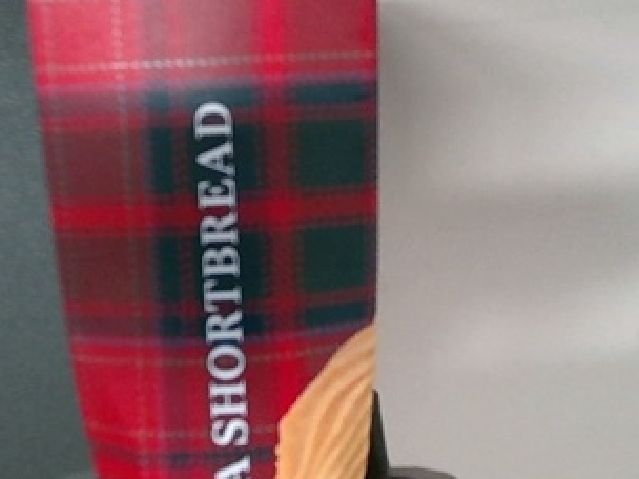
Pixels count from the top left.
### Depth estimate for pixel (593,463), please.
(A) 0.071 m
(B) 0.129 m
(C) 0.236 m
C

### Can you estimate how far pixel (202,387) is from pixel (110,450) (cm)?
1.5 cm

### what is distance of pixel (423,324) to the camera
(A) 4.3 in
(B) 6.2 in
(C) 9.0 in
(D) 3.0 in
C

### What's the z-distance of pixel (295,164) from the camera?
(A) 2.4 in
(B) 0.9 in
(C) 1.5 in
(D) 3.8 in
D

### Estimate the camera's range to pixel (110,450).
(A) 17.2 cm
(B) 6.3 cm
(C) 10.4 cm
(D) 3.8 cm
C

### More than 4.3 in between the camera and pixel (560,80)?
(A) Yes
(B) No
A

